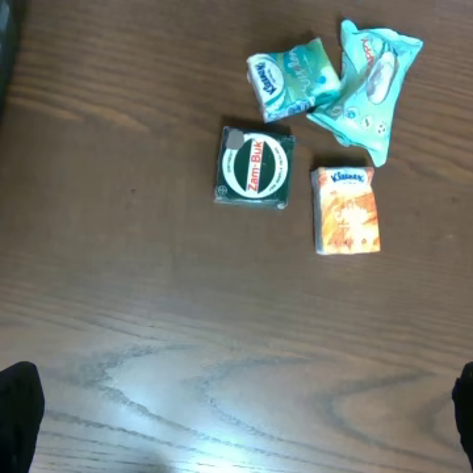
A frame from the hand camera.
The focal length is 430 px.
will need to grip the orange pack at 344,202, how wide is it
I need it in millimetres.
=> 51 millimetres
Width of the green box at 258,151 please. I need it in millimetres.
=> 60 millimetres
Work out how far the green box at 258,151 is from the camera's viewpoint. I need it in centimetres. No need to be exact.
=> 36 centimetres
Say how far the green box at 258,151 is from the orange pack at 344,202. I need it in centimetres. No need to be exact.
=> 8 centimetres
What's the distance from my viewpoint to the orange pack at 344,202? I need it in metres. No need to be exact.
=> 0.36 metres
